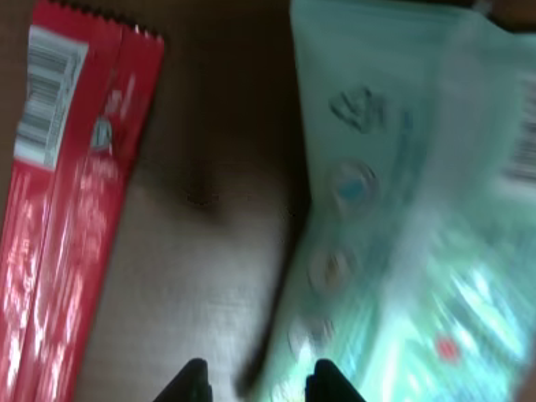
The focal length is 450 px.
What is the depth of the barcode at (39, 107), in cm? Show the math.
Real size ≈ 3.3 cm
Endpoints: (25, 160), (59, 36)
Size in pixels = √((59 - 25)² + (160 - 36)²) = 129 px
Distance = focal length · real size / size in pixels = 450 · 3.3 / 129 = 11.5 cm
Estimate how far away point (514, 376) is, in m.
0.120
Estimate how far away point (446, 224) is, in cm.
10.5
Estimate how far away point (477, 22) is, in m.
0.100
